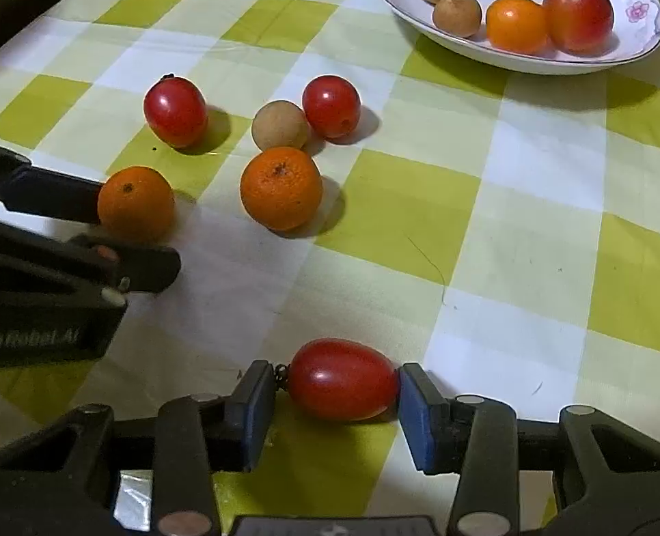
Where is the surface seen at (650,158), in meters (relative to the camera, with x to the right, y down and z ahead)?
(0.159, -0.054, 0.213)

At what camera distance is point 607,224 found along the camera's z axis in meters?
0.20

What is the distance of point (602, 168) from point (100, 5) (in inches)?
13.88

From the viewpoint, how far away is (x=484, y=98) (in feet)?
0.79

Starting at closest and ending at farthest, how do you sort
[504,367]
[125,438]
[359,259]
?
[125,438] → [504,367] → [359,259]

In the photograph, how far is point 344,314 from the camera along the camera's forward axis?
187 mm

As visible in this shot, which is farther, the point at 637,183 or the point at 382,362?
the point at 637,183

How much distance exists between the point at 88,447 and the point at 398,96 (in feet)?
0.72

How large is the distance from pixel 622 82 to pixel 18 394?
1.107 feet

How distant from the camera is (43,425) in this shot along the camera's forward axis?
165mm

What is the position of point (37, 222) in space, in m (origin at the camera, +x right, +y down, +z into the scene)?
(-0.140, -0.021, 0.215)

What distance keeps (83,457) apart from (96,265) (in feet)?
0.26

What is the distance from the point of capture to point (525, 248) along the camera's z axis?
0.641 ft

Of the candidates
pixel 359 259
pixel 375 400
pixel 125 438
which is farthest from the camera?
pixel 359 259

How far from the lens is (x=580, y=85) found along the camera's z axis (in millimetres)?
242

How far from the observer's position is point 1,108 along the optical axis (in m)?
0.26

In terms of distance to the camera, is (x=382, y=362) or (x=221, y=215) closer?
(x=382, y=362)

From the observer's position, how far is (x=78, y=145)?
0.787 ft

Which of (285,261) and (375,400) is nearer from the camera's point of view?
(375,400)

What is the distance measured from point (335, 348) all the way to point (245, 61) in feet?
0.63

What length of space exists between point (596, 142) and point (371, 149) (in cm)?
11.3

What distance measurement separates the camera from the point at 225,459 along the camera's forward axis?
98mm

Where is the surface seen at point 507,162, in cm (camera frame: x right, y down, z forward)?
(8.1, -4.8, 21.8)
